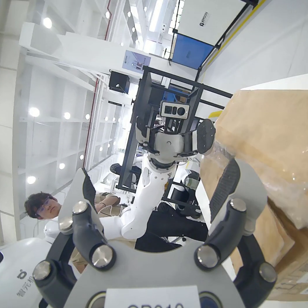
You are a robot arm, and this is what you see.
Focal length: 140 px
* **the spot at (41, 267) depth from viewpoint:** 0.06 m
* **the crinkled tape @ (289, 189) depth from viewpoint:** 0.13 m
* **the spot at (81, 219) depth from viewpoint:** 0.07 m
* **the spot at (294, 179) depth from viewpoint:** 0.13 m
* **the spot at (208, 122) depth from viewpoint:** 0.22 m
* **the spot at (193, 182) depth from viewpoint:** 1.08 m
